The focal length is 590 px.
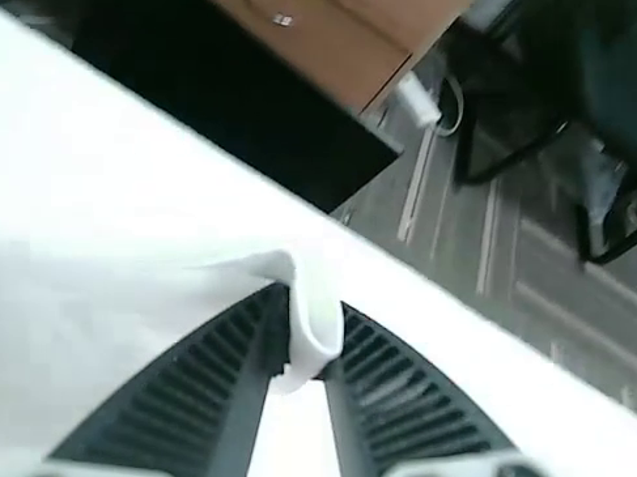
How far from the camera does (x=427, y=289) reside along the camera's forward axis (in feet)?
0.964

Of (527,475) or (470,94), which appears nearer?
(527,475)

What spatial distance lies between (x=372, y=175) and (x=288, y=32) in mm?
362

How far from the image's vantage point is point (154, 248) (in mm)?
235

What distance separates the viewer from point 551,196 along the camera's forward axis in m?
1.775

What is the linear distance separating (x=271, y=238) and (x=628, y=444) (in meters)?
0.215

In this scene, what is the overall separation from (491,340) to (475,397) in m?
0.035

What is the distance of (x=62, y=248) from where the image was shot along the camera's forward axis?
0.217 metres

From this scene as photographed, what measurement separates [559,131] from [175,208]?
131.4 centimetres

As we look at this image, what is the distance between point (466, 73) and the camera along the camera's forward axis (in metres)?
1.876

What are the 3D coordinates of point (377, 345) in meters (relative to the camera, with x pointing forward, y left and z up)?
(0.114, -0.011, -0.021)

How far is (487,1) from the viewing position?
1830mm

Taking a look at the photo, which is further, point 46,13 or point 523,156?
point 523,156

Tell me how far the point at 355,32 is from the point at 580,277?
995 millimetres

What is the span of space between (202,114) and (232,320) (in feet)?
3.221

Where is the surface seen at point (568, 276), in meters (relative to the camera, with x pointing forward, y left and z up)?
(1.608, -0.685, -0.104)

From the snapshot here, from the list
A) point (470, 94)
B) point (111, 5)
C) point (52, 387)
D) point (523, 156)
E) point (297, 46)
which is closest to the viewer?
point (52, 387)

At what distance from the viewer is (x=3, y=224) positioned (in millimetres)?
212

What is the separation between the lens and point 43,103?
246mm

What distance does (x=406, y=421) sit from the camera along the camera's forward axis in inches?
3.69

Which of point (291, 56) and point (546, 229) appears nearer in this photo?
point (291, 56)

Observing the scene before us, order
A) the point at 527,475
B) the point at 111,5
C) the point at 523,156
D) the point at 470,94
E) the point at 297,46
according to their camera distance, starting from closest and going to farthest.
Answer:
the point at 527,475
the point at 111,5
the point at 297,46
the point at 523,156
the point at 470,94

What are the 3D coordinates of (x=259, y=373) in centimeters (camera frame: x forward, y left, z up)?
(11.5, 1.1, -2.6)
